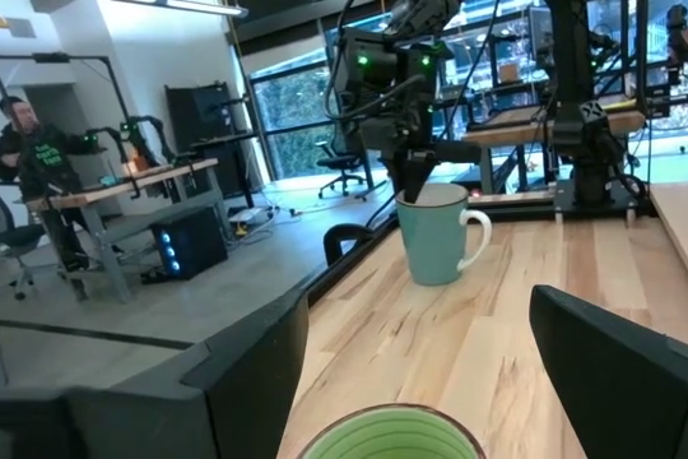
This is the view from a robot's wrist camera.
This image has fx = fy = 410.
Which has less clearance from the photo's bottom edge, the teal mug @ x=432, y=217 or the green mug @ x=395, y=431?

the green mug

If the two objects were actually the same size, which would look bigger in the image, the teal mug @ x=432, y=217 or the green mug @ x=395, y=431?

the green mug

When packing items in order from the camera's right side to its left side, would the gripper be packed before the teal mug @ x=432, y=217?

no

